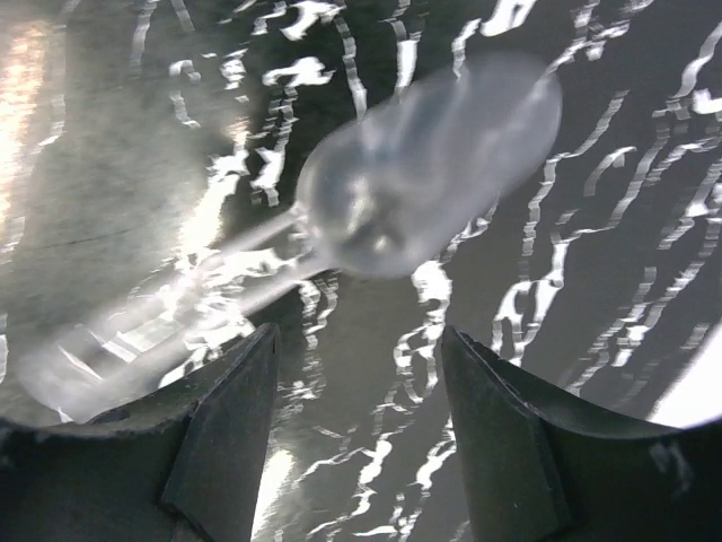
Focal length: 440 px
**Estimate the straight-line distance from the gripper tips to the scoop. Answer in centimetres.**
about 7.2 cm

